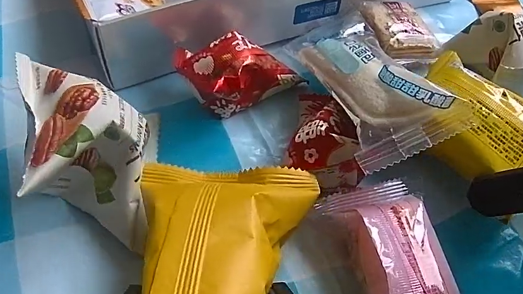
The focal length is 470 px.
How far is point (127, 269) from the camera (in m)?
0.195
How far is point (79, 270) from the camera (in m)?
0.194
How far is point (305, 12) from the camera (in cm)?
25.6
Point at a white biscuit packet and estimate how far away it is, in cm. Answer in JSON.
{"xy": [85, 136], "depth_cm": 17.2}
